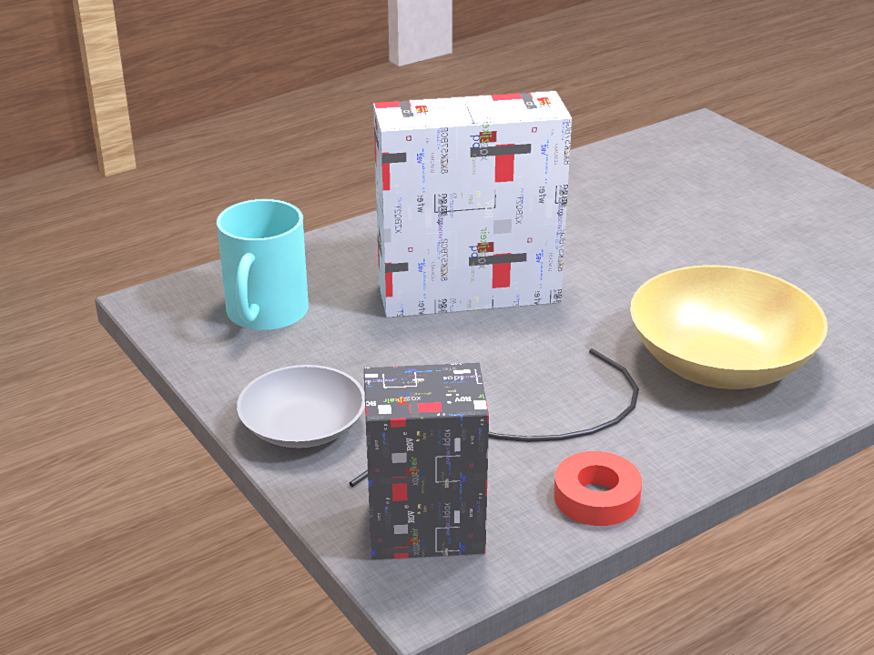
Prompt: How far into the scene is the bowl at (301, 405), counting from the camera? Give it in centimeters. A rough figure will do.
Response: 112 cm.

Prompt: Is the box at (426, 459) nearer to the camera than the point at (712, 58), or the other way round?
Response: The box at (426, 459).

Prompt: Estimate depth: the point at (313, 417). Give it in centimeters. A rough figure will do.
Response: 111 cm.

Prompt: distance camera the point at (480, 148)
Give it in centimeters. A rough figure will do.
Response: 116 cm.

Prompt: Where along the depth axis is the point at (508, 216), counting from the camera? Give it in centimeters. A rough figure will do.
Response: 120 cm.

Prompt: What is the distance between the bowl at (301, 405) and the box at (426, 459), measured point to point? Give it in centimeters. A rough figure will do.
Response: 23 cm.

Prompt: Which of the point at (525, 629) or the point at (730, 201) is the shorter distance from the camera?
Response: The point at (730, 201).

